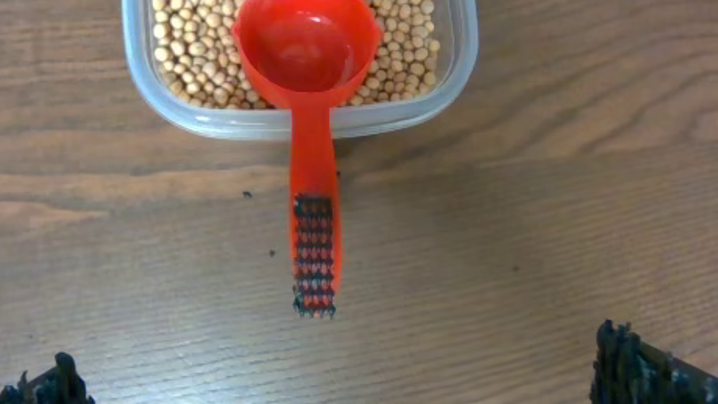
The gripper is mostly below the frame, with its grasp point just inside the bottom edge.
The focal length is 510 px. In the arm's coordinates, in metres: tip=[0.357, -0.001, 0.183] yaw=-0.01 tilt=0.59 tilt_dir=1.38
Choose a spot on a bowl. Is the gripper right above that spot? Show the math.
Bowl: at (383, 117)
Where the gripper would land: (284, 325)
Gap right in the picture ≈ 0.039 m
Gap up in the picture ≈ 0.096 m
Picture right, in the arm's axes = (cos(yaw), sin(yaw)) = (cos(-0.01), sin(-0.01)) = (1.000, -0.010)
Picture up, in the arm's axes = (-sin(yaw), cos(yaw)) = (0.010, 1.000)
Move = gap right * picture right + gap up * picture up = 0.039 * (1.000, -0.010) + 0.096 * (0.010, 1.000) = (0.040, 0.096) m
Goal = tip + move = (0.357, -0.001) + (0.040, 0.096) = (0.397, 0.095) m
Length of the move = sqrt(0.040^2 + 0.096^2) = 0.104 m
Lined up (within 0.02 m)? 0.104 >= 0.02, so no
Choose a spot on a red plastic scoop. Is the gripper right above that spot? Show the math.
Red plastic scoop: at (306, 33)
Where the gripper would land: (284, 325)
Gap right in the picture ≈ 0.005 m
Gap up in the picture ≈ 0.140 m
Picture right, in the arm's axes = (cos(yaw), sin(yaw)) = (cos(-0.01), sin(-0.01)) = (1.000, -0.010)
Picture up, in the arm's axes = (-sin(yaw), cos(yaw)) = (0.010, 1.000)
Move = gap right * picture right + gap up * picture up = 0.005 * (1.000, -0.010) + 0.140 * (0.010, 1.000) = (0.006, 0.140) m
Goal = tip + move = (0.357, -0.001) + (0.006, 0.140) = (0.363, 0.139) m
Length of the move = sqrt(0.006^2 + 0.140^2) = 0.140 m
Lined up (within 0.02 m)? 0.140 >= 0.02, so no
